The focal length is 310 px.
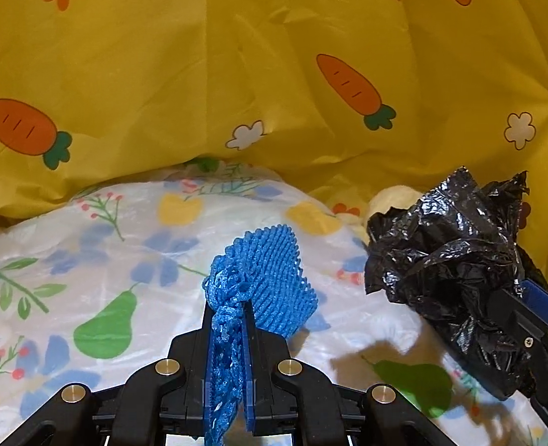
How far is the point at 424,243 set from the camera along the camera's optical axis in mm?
140

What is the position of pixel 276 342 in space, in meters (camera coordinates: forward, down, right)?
(0.090, 0.037, 0.001)

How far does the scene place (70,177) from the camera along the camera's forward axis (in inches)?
15.36

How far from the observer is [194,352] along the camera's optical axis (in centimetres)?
8.1

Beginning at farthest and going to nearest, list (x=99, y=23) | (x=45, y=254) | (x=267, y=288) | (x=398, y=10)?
(x=398, y=10) → (x=45, y=254) → (x=99, y=23) → (x=267, y=288)

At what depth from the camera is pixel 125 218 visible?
1.242ft

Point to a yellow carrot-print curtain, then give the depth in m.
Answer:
(183, 42), 0.313 m

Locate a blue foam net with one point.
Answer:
(267,282)

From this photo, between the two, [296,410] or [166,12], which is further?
[166,12]

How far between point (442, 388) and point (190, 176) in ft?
1.487

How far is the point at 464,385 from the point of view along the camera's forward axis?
21.5 centimetres

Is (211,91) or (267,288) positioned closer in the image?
(267,288)

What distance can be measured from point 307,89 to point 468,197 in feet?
1.439

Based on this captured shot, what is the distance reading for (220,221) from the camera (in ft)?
1.276

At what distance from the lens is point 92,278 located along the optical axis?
29.4 cm

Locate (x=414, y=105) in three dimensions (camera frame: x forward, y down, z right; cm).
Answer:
(45.3, -19.9, 24.5)

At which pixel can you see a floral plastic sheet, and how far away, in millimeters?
[8,317], 221 millimeters

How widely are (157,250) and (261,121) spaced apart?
244mm

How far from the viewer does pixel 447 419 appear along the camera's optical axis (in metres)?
0.188

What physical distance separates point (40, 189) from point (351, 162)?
1.925 ft
